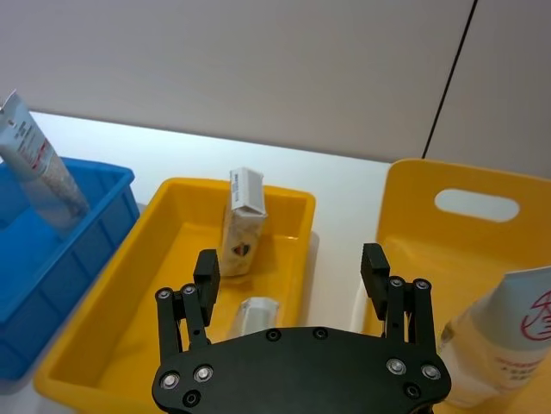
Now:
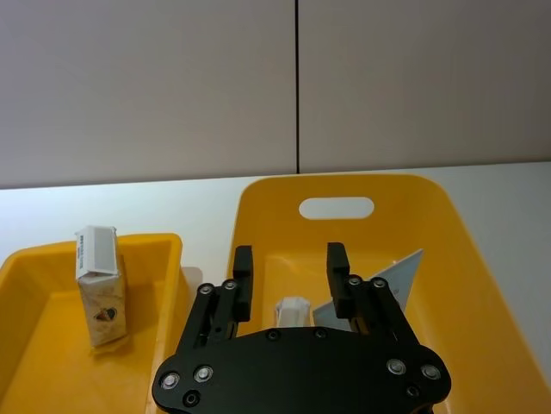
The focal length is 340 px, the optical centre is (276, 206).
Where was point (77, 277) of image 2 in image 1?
[233, 208]
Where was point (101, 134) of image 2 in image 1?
[246, 92]
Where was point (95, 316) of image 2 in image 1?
[233, 248]
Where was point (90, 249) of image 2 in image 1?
[245, 187]
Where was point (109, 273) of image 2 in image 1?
[259, 212]
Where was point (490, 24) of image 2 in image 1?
out of view
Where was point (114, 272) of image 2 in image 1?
[263, 213]
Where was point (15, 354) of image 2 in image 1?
[156, 264]
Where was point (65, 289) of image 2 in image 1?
[195, 222]
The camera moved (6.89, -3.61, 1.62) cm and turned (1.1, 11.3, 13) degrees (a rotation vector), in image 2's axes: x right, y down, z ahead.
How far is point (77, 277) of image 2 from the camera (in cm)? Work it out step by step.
In image 1: (233, 208)
Lens distortion: small
Corrected for the turn = (233, 208) rotated by (-1.1, -11.3, -13) degrees = (165, 233)
Parallax in x = 165 - 77 = 88 px
Pixels from centre = 165 - 276 = -111 px
Depth = (focal length * move right - pixels from centre * move ahead) / parallax = (340 * 6.89 - (-111) * 1.62) / 88 = (2342.6 - (-179.82)) / 88 = 2522.42 / 88 = 28.7 cm
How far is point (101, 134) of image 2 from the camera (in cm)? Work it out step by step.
In image 1: (246, 92)
Lens distortion: small
Corrected for the turn = (246, 92) rotated by (-1.1, -11.3, -13) degrees = (152, 112)
Parallax in x = 152 - 101 = 51 px
Pixels from centre = 152 - 276 = -124 px
Depth = (focal length * move right - pixels from centre * move ahead) / parallax = (340 * 6.89 - (-124) * 1.62) / 51 = (2342.6 - (-200.88)) / 51 = 2543.48 / 51 = 49.9 cm
